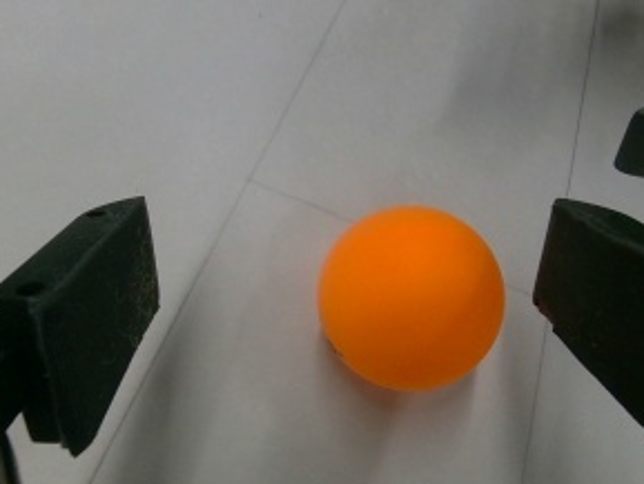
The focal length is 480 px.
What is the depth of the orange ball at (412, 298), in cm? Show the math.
Physical size ≈ 3.6 cm
Edge pixels: (319, 298), (502, 298)
Size in the image = 502 - 319 = 183 px
Depth = focal length * physical size / size in the image = 480 * 3.6 / 183 = 9.4 cm
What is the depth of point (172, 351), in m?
0.115
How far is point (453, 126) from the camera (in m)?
0.161
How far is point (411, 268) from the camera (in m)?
0.090
